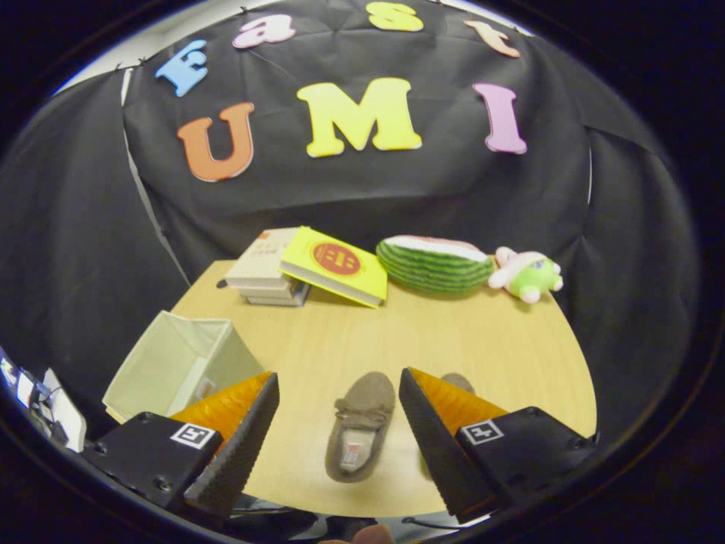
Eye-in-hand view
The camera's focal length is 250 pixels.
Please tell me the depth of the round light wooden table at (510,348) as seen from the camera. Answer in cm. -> about 43.5 centimetres
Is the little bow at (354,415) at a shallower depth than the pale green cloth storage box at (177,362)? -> yes
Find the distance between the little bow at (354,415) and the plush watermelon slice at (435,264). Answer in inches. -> about 15.6 inches
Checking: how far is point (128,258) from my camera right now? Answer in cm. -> about 69.6 centimetres
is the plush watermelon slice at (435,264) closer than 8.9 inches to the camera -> no
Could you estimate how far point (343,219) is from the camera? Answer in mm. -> about 818 millimetres
